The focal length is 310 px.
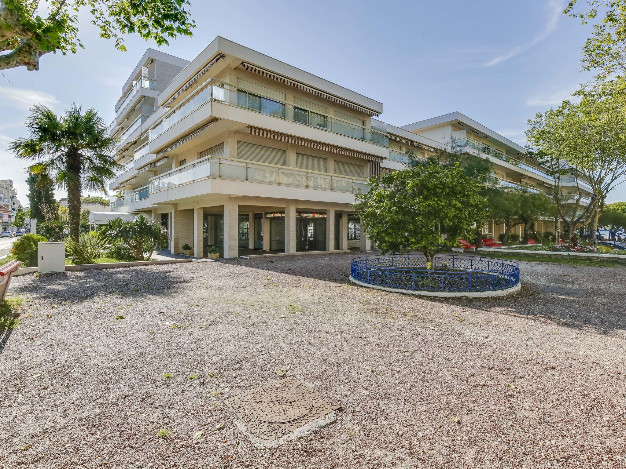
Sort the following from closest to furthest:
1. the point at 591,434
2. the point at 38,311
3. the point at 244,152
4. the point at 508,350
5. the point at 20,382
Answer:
the point at 591,434, the point at 20,382, the point at 508,350, the point at 38,311, the point at 244,152

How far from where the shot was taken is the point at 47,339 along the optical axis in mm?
4969

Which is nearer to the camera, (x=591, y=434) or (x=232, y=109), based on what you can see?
(x=591, y=434)

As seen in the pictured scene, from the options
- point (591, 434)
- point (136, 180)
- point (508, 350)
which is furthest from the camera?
point (136, 180)

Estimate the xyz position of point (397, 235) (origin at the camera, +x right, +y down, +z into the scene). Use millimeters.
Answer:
(2539, 23, 9344)

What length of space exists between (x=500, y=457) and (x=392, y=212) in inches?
286

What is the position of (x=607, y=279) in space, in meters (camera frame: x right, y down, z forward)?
(10.80, 1.66, 11.40)

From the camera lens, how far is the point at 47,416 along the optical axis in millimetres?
2961

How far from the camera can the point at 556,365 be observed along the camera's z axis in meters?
4.17

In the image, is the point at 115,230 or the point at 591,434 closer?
the point at 591,434

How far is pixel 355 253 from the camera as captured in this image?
21500 millimetres

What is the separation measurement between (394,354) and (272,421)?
223cm

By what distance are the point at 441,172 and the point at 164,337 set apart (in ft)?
28.9

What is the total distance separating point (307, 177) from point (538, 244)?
2818 cm

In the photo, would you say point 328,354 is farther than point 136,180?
No

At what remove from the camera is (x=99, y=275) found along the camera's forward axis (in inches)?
441

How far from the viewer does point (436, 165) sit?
12117 mm

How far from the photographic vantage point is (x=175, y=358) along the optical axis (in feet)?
14.1

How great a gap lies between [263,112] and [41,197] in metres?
48.4

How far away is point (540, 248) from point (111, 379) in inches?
1086

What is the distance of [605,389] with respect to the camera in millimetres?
3537

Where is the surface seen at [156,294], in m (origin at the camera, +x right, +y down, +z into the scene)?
(-4.19, 1.61, 8.31)

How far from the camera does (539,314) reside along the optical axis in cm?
680
